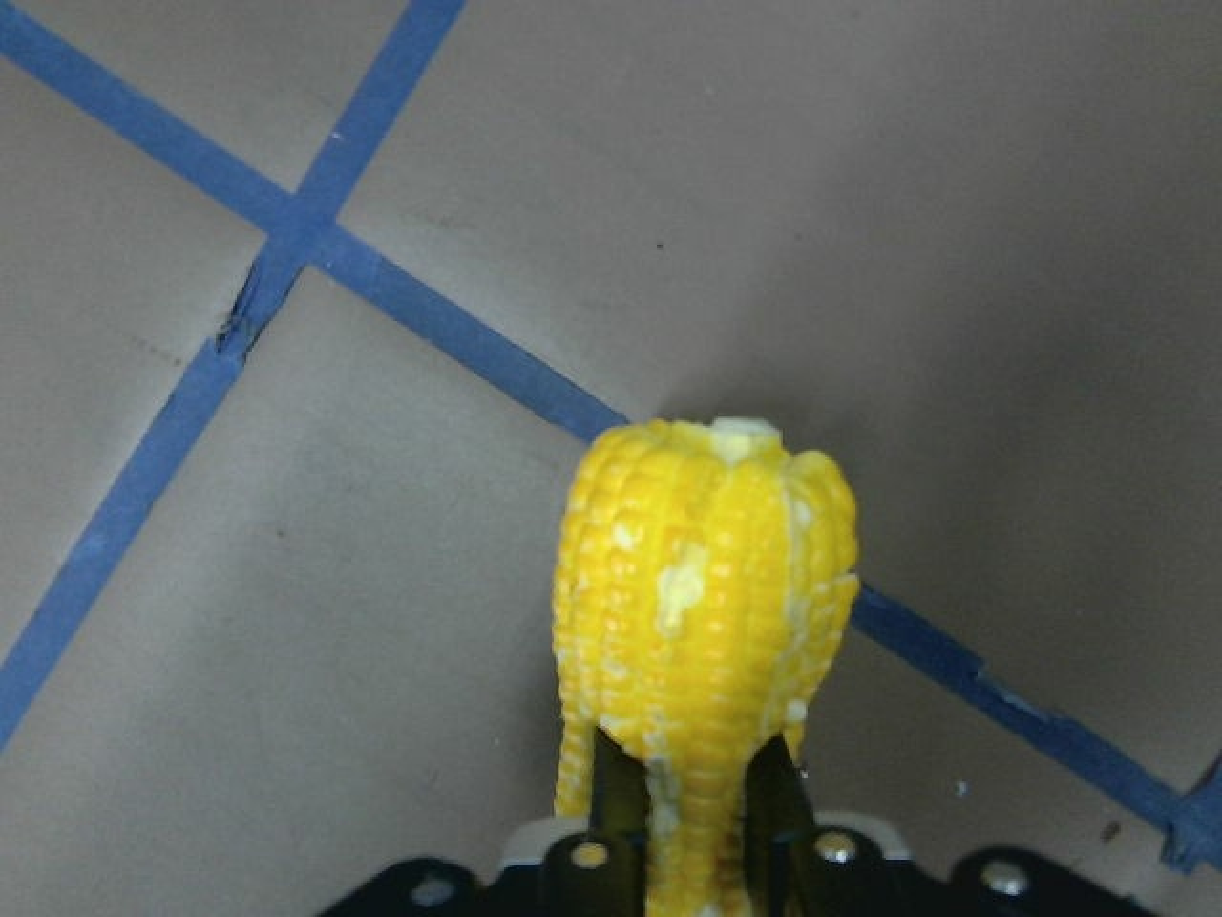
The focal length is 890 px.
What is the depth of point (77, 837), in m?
0.20
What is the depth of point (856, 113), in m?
0.19
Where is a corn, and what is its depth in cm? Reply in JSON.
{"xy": [707, 587], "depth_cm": 13.3}
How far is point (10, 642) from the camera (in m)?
0.20
